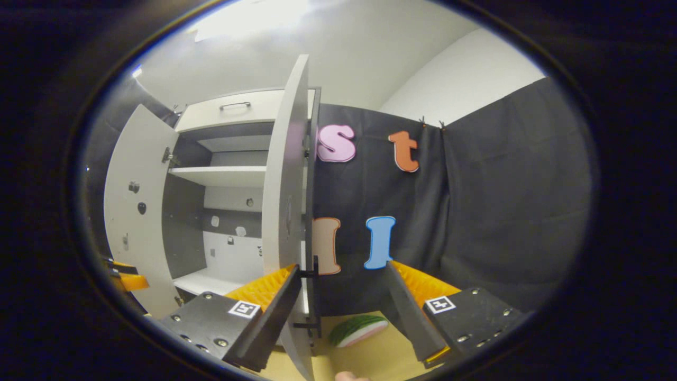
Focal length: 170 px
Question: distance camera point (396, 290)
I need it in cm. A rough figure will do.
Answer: 11 centimetres

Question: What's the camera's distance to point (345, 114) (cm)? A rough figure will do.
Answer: 85 centimetres

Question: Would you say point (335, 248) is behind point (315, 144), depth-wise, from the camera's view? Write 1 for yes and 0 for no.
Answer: 1

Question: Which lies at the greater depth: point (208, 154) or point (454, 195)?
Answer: point (454, 195)

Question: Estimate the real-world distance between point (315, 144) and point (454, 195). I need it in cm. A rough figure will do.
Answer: 85 centimetres

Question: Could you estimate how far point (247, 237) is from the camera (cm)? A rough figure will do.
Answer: 61 centimetres

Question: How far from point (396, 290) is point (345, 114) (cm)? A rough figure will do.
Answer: 96 centimetres

